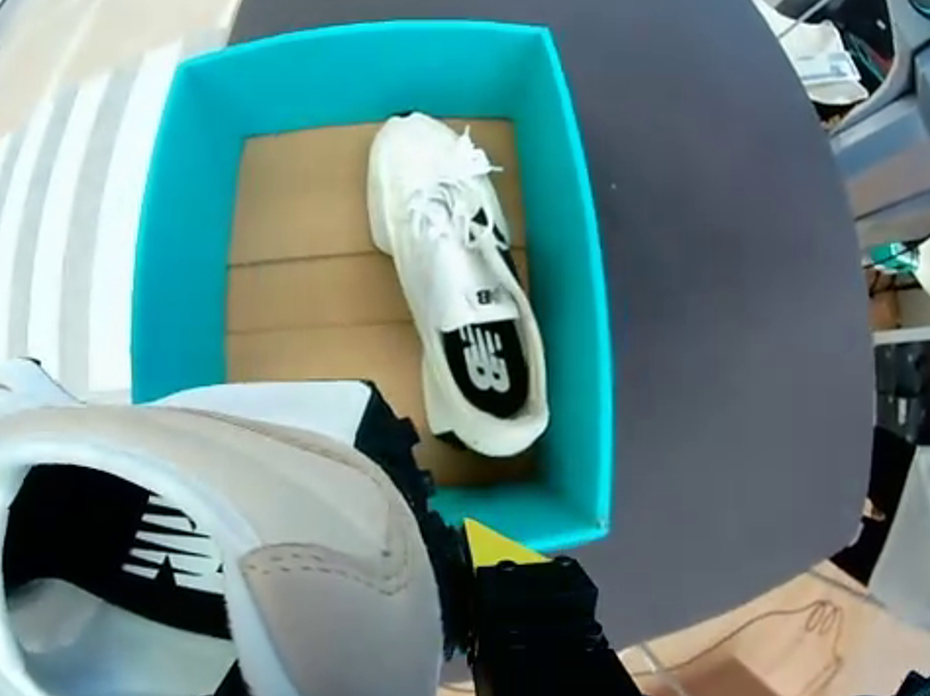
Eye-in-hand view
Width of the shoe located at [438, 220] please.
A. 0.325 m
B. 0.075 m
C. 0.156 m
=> B
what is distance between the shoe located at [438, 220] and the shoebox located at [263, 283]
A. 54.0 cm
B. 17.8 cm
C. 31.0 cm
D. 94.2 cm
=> B
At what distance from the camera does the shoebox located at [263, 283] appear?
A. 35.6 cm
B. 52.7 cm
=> A
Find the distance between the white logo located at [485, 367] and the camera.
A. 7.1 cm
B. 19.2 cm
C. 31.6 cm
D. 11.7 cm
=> C
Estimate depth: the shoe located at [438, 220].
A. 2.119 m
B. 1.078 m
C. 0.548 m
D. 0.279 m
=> D
